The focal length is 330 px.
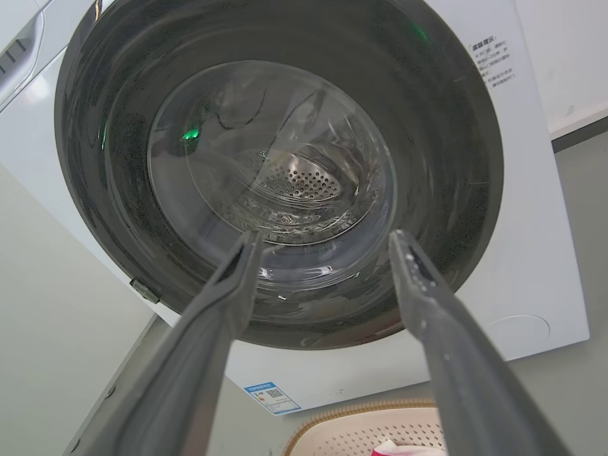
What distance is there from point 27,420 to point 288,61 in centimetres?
125.1

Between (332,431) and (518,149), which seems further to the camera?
(332,431)

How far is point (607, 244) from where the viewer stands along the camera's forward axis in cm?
60.1

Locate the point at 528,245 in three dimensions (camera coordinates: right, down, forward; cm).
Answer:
(28.6, 2.2, 39.7)

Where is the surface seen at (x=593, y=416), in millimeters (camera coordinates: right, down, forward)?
(411, 269, 426)

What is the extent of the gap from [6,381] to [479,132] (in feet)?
4.314

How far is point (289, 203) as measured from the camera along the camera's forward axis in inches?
17.72

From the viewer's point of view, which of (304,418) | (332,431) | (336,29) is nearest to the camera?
(336,29)

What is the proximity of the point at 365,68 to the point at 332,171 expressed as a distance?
0.150m

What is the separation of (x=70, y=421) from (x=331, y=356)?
0.991 m

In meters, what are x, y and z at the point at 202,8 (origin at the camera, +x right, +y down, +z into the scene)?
(-0.084, -0.181, 0.266)

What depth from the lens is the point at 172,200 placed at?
43.1 centimetres

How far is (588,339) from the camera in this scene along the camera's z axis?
0.501m

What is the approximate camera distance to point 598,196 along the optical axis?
27.31 inches

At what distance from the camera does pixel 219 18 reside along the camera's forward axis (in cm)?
27.0

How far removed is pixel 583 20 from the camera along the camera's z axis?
0.672 meters

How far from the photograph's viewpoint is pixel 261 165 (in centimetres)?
42.1

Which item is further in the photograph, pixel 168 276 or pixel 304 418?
pixel 304 418

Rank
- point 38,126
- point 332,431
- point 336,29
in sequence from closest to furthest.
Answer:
1. point 336,29
2. point 38,126
3. point 332,431

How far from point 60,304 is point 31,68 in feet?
3.230

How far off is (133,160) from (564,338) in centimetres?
66.5

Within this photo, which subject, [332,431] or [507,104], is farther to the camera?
[332,431]

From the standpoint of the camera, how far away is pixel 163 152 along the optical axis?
1.285ft
